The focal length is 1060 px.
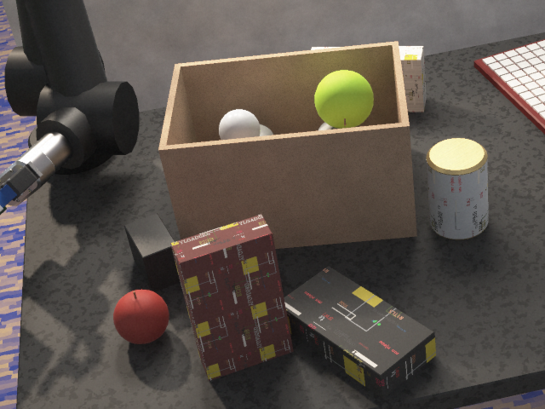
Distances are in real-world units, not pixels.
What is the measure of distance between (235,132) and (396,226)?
0.24m

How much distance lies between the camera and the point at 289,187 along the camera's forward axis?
4.281ft

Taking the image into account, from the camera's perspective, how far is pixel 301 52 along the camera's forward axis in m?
1.41

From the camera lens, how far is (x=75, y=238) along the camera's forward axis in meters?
1.44

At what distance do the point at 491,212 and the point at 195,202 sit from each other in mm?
381

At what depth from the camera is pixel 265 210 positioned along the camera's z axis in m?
1.33

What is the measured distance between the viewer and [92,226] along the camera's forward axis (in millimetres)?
1458

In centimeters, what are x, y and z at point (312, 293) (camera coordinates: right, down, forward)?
(4.6, 10.4, 123.6)

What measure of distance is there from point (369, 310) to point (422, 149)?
367 mm

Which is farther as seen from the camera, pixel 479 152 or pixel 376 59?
pixel 376 59

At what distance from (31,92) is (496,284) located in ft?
2.29

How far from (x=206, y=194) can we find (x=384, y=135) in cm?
23.3

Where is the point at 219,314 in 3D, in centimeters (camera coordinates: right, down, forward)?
(-5.7, 11.9, 115.0)

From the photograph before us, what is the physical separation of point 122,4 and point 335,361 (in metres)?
0.82

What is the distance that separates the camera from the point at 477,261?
51.04 inches

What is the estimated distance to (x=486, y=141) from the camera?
148.7 cm

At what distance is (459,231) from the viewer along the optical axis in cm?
131.7

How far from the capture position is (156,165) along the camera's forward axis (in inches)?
61.05

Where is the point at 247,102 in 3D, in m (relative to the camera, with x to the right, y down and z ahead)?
(-0.034, -0.139, 1.458)
